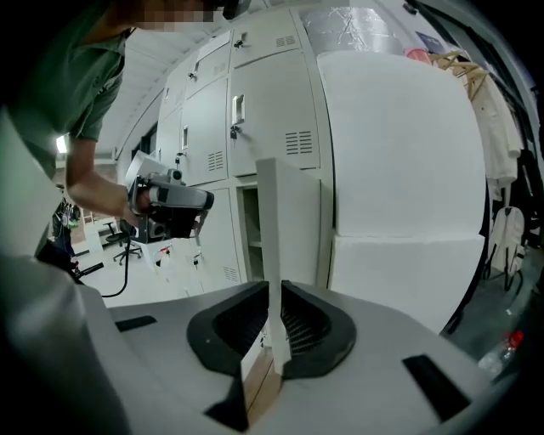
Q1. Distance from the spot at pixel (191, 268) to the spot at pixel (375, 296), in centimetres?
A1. 79.5 cm

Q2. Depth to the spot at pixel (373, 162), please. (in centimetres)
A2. 23.0 cm

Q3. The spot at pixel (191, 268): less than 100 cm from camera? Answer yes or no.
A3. yes

